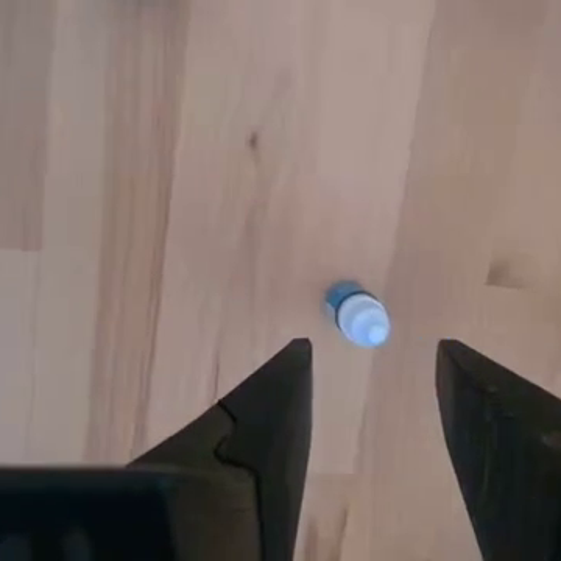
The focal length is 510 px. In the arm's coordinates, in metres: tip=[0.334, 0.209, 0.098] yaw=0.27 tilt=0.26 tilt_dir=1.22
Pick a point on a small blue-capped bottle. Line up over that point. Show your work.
Small blue-capped bottle: at (359, 314)
Going straight down, the gripper lands at: (308, 289)
Offset right in the picture: about 0.014 m
Offset up in the picture: about -0.004 m
Picture right, in the arm's axes = (cos(yaw), sin(yaw)) = (cos(0.27), sin(0.27)) = (0.964, 0.267)
Picture up, in the arm's axes = (-sin(yaw), cos(yaw)) = (-0.267, 0.964)
Move = offset right * picture right + offset up * picture up = 0.014 * (0.964, 0.267) + (-0.004) * (-0.267, 0.964) = (0.015, 0.000) m
Target = tip + move = (0.334, 0.209) + (0.015, 0.000) = (0.349, 0.209) m
Length of the move = sqrt(0.015^2 + 0.000^2) = 0.015 m
Lined up before the move (within 0.02 m)? 0.015 < 0.02, so yes
